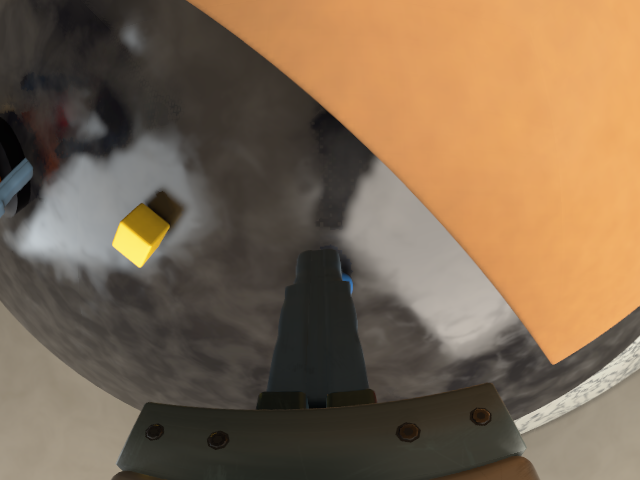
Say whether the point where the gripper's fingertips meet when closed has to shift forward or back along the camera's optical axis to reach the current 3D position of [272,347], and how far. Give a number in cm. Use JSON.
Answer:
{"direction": "forward", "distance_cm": 8.7}

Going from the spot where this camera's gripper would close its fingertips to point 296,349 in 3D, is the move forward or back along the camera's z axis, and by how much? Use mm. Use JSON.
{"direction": "back", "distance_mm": 78}

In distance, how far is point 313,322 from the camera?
4.09 inches

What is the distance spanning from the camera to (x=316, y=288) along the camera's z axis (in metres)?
0.126

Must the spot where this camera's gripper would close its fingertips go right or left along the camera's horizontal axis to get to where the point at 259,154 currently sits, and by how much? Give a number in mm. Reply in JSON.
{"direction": "left", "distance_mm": 32}

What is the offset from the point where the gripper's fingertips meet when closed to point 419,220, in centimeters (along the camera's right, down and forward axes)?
(5.7, -2.4, 0.2)

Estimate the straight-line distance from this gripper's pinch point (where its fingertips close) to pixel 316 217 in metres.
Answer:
0.028

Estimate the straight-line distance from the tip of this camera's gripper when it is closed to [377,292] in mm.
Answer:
58

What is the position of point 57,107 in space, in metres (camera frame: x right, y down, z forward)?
(-0.186, -0.094, 0.149)

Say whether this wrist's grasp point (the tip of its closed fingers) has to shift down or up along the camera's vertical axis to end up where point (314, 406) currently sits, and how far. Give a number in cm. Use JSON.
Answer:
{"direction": "down", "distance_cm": 3.0}

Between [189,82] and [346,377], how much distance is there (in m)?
0.155

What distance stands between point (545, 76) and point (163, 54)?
0.171 metres

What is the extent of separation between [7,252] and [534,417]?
10.176ft

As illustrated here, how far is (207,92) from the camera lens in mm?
142

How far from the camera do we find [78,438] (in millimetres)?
1576

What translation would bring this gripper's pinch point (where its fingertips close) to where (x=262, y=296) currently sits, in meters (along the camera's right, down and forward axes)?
(-0.041, 0.028, 0.052)

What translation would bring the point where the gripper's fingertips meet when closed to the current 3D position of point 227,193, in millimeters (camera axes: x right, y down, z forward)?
(-54, -40, 7)

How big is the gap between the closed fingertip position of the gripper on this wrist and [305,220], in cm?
2.8

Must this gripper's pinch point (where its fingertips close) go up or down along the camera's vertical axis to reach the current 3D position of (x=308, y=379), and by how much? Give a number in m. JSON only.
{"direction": "down", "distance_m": 0.025}

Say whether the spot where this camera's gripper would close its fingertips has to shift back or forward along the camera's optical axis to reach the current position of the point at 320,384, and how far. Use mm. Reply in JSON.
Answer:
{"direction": "back", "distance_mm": 91}
